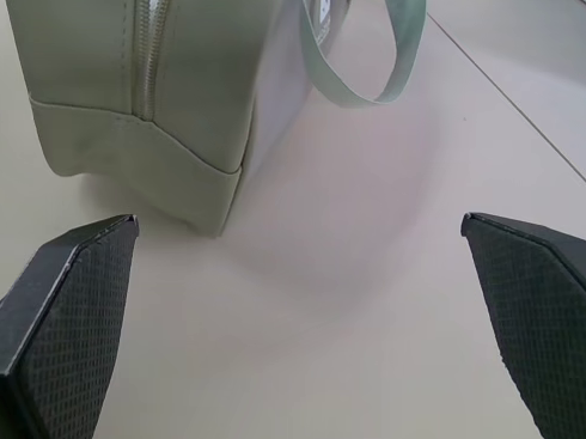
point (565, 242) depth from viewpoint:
7.9 cm
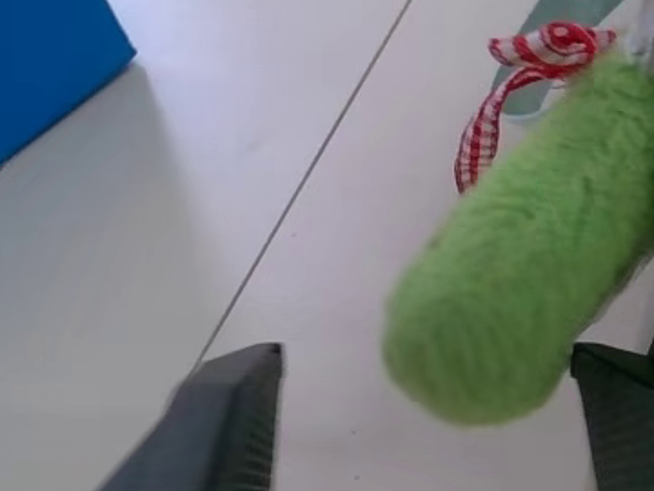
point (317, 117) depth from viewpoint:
33.5 cm
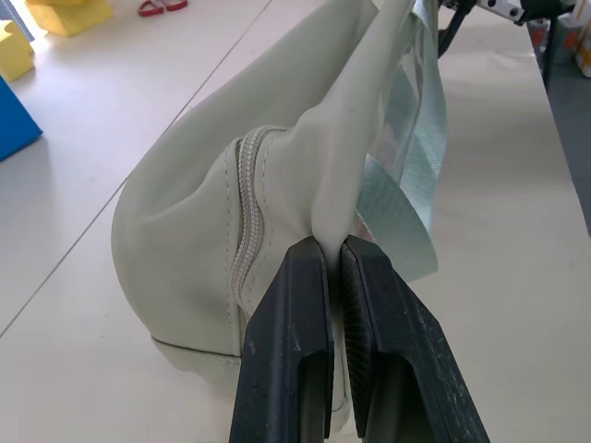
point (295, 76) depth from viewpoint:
14.3 cm
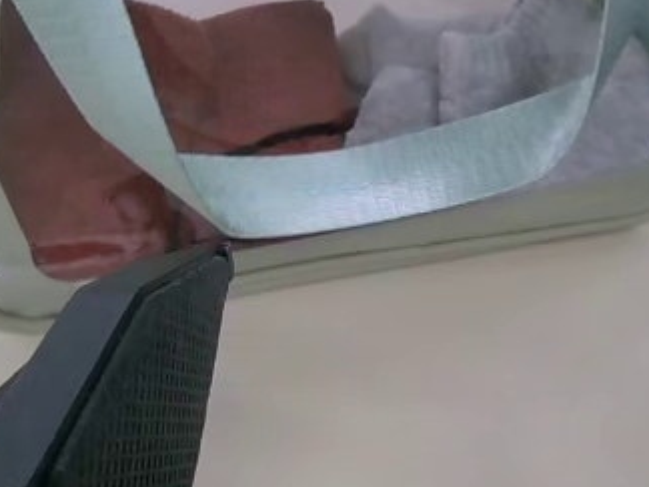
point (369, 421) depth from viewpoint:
22.8 cm
